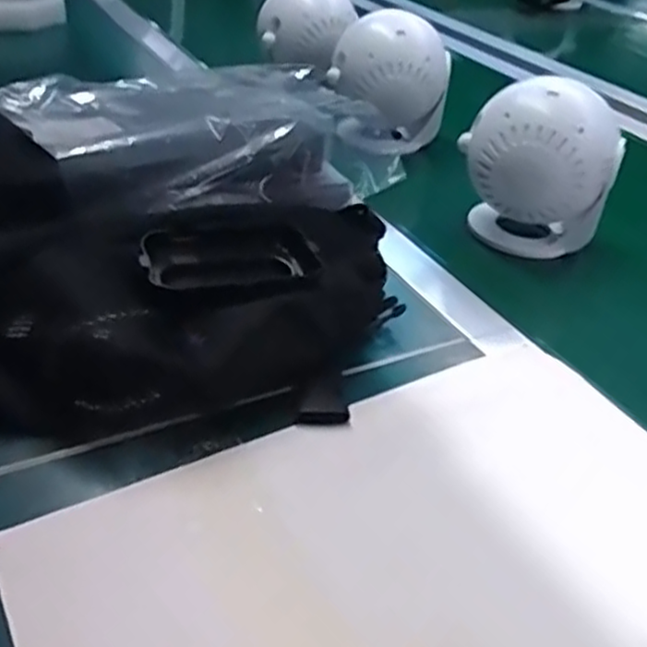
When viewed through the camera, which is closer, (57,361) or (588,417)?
(57,361)

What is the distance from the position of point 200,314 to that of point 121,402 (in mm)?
66

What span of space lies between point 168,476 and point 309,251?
6.68 inches

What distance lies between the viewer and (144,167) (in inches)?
18.41

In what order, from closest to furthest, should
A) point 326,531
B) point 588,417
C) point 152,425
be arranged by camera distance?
point 326,531
point 152,425
point 588,417

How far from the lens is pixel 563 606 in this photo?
34.1 centimetres

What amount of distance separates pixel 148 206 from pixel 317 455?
198 mm

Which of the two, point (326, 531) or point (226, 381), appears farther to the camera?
point (226, 381)

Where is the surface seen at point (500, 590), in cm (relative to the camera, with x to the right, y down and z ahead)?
(8.1, 12.3, 34.5)

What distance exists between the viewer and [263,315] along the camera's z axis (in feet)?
1.37

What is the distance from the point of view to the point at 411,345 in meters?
0.49

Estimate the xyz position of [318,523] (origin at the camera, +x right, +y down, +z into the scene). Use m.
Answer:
(-0.003, 0.100, 0.367)

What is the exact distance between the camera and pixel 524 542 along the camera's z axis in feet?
1.21

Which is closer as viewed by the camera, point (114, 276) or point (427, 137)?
point (114, 276)

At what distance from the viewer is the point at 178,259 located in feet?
1.48

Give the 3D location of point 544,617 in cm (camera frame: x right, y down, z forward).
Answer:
(9.8, 13.1, 33.5)

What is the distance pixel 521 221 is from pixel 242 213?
23.7cm

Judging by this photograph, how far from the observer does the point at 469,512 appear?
0.38 m

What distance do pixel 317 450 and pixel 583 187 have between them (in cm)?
32.0

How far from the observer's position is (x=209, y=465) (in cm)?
38.8

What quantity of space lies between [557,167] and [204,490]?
14.29 inches

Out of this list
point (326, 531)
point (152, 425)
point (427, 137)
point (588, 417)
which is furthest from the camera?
point (427, 137)

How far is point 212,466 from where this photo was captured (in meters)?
0.39
